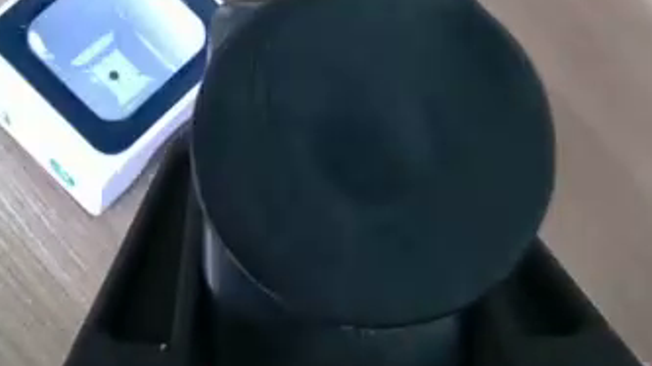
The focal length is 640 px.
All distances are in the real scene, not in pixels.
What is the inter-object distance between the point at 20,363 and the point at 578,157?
1.116ft

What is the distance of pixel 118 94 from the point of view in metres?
0.286

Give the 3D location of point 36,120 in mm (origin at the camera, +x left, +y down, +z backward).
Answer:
(129, -28, -275)

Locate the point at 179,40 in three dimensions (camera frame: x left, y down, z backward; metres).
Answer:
(0.069, -0.067, -0.296)

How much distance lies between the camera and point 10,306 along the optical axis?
30.7cm

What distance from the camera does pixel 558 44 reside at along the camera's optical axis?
1.415 feet

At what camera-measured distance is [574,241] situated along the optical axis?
399 millimetres

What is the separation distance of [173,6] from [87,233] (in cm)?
12.4

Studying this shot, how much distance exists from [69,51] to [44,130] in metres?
0.039

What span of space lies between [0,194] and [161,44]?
0.118m

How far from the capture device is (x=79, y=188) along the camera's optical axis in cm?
29.1

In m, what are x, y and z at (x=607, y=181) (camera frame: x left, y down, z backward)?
(-0.171, -0.001, -0.415)

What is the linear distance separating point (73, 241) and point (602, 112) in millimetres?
330

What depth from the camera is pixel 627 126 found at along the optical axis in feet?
1.408

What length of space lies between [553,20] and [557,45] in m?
0.018

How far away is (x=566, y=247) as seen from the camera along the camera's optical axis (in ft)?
1.302

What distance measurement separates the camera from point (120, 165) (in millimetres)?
281

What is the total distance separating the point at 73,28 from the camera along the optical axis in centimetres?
28.7
